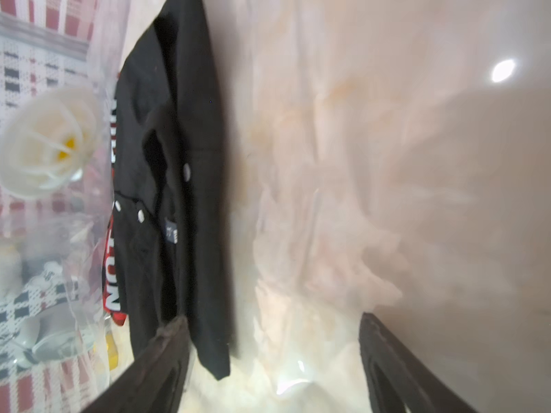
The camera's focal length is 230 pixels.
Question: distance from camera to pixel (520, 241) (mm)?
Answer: 71 mm

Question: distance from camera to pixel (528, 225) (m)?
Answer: 0.070 m

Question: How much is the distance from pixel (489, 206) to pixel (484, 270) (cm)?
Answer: 1.9 cm

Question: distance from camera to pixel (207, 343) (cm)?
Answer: 16.7 cm

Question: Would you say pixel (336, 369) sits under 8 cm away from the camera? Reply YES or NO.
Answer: NO

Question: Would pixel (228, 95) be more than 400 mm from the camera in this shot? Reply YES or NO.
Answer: NO

